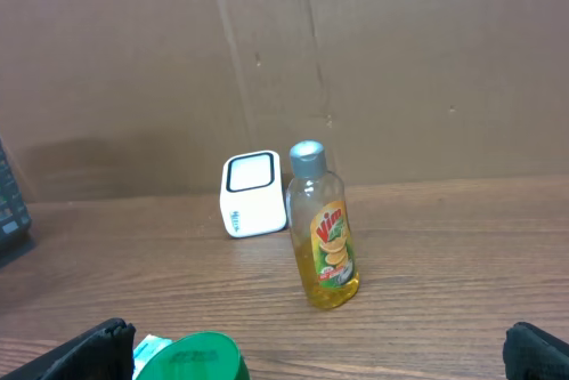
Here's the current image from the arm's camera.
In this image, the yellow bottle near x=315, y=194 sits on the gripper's left.
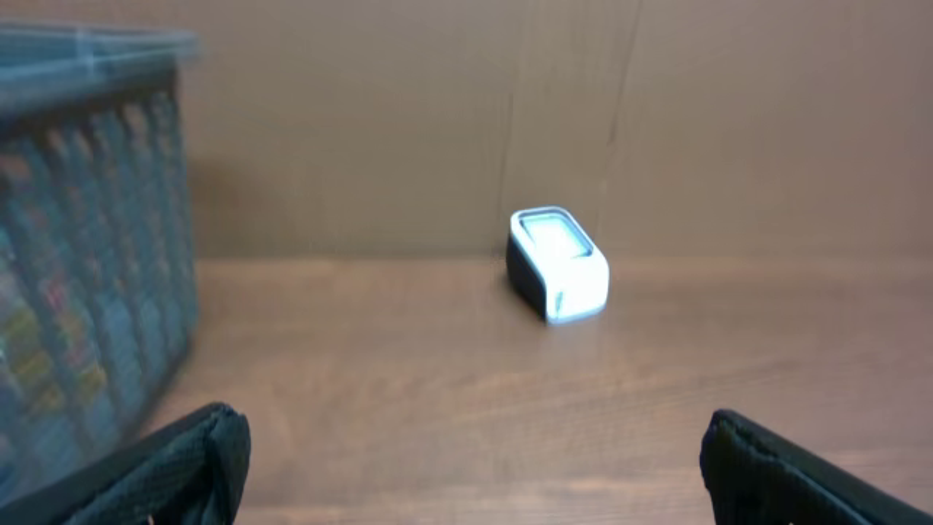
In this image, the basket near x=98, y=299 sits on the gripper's left.
